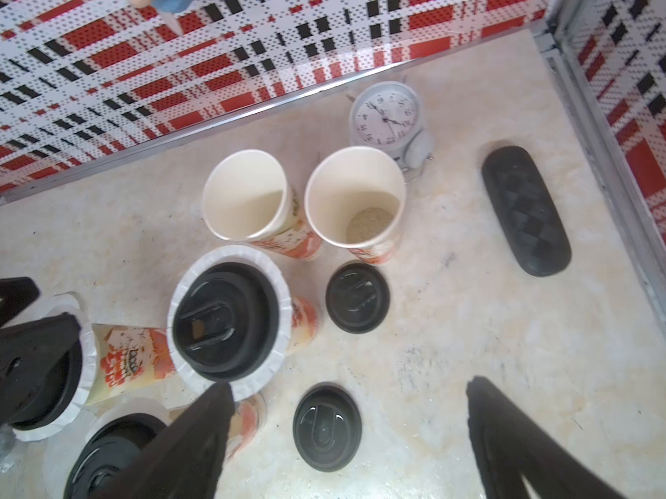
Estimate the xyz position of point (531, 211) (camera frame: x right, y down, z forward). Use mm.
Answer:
(238, -43, 322)

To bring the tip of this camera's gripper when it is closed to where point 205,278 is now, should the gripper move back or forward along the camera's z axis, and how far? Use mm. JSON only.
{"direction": "forward", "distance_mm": 150}

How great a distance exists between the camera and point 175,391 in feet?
1.43

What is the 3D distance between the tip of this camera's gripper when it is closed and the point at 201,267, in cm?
21.1

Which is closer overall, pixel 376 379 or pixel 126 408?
pixel 126 408

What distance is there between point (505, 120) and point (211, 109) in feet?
1.72

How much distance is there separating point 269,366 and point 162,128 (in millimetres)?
565

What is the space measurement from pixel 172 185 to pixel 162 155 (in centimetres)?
7.3

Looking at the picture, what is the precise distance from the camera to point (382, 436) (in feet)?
1.14

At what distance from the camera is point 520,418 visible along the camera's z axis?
72mm

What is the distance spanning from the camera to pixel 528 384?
31.8cm

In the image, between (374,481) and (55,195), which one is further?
(55,195)

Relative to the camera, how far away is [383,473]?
0.34m

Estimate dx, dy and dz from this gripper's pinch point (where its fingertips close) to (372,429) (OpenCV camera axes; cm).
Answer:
(4.5, 16.1, 25.6)

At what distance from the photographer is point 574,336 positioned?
0.32 metres

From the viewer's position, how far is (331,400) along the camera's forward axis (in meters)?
0.35

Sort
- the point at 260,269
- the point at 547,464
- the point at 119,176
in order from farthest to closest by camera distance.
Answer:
the point at 119,176 → the point at 260,269 → the point at 547,464

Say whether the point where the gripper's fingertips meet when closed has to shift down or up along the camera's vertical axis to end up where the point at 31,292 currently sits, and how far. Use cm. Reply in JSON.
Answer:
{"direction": "up", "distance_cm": 2.2}

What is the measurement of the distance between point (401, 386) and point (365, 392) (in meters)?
0.05

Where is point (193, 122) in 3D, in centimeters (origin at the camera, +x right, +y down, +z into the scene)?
(-28.2, -24.2, 58.0)

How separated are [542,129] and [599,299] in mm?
220

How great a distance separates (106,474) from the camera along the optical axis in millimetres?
225

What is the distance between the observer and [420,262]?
378 millimetres

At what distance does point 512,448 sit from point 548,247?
32.1 centimetres

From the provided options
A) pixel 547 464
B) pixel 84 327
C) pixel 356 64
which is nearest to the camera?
pixel 547 464

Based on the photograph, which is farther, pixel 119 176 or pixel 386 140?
pixel 119 176

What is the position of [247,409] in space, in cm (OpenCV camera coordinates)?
(-10.4, 18.4, 35.4)
